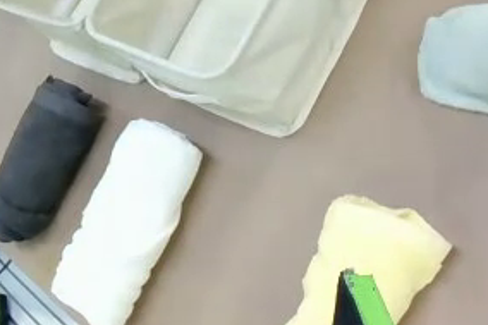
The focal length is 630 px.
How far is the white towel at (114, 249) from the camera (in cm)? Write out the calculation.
True span: about 20.7 cm
Edges: (82, 316), (172, 131)
Span in pixels = sqrt((172 - 82)^2 + (316 - 131)^2) = 206 px
Depth = focal length * true span / span in pixels = 630 * 20.7 / 206 = 63.3 cm
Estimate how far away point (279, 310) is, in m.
0.55
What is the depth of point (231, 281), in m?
0.59
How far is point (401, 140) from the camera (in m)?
0.54
